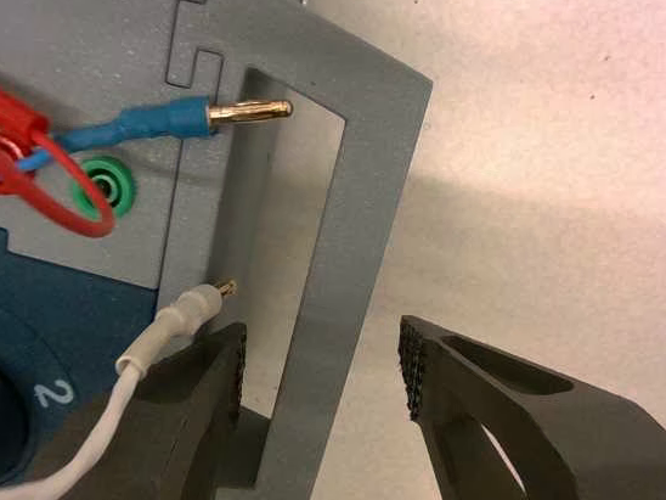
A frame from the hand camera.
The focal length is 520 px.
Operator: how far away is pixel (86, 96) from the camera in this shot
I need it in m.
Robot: Depth: 0.105 m.
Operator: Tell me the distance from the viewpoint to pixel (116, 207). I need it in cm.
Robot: Looks like 11.1 cm.
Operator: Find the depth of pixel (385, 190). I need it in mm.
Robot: 109 mm, roughly.
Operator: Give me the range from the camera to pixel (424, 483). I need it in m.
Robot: I'd estimate 0.237 m.
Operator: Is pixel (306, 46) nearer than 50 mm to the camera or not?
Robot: Nope
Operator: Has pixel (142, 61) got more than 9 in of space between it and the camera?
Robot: Nope
